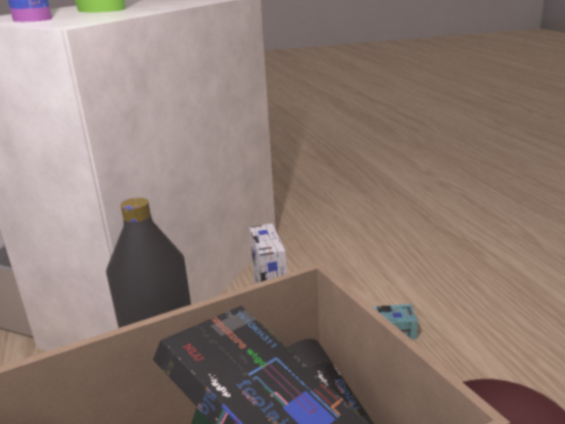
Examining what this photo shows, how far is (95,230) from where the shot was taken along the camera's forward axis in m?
0.75

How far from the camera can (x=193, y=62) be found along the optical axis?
85.8 centimetres

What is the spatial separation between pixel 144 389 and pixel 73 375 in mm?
79

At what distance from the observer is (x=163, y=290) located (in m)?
0.65

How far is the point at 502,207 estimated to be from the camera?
128.8 cm

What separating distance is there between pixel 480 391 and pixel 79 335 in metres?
0.58

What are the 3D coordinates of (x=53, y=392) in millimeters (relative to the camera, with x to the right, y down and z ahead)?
(-221, 176, 568)

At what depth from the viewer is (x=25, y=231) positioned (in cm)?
81.2

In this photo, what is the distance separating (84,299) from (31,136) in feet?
0.78

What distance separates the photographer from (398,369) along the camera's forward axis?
0.55 metres

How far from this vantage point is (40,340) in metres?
0.91

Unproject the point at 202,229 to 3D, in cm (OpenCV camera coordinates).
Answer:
(-13.0, 2.9, 94.6)

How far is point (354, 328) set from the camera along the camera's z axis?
0.62 metres

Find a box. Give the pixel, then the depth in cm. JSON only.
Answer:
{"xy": [261, 393], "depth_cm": 49.3}

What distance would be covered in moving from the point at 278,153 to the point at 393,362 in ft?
3.93
